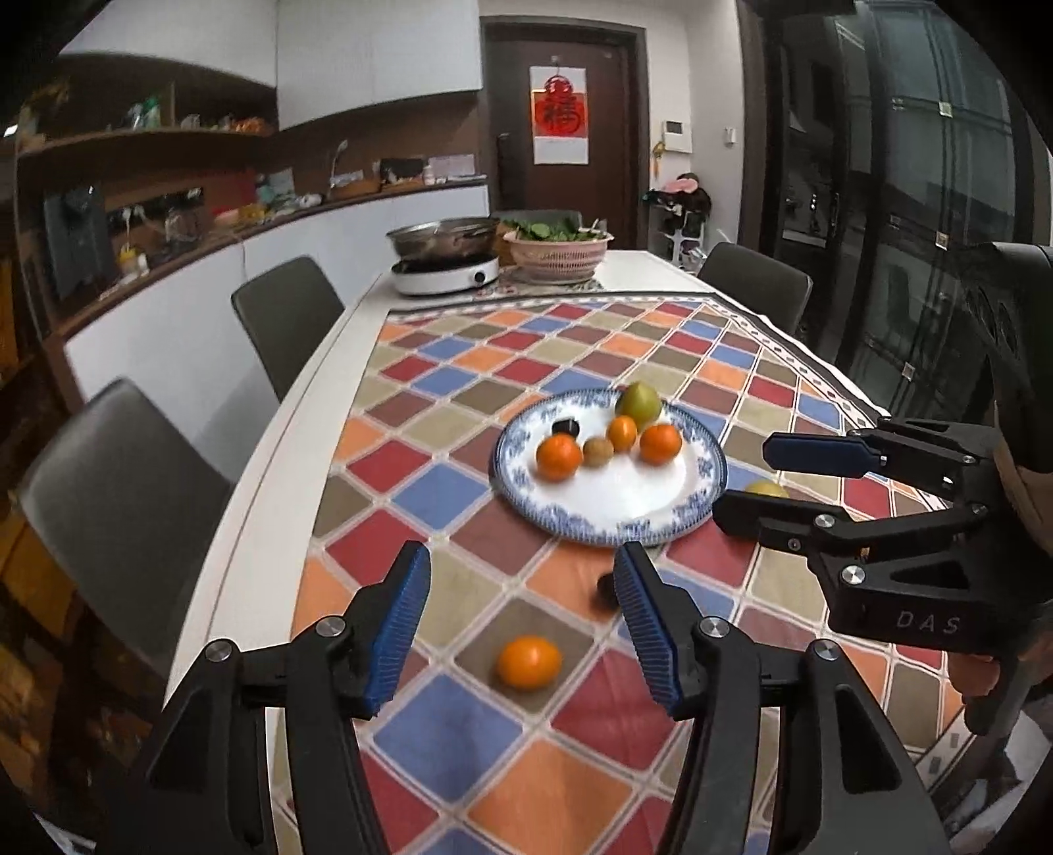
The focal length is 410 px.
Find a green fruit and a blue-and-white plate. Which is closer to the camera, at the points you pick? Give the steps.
Green fruit: at (638, 402), depth ≈ 38.6 cm
Blue-and-white plate: at (626, 500), depth ≈ 33.6 cm
Comparison: 33.6 < 38.6
Closer to the camera: blue-and-white plate
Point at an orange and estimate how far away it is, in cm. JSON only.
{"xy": [528, 663], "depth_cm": 20.8}
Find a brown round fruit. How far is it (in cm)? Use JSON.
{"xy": [597, 449], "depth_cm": 36.0}
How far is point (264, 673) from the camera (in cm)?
6.3
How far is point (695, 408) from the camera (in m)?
0.449
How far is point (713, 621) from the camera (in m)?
0.076
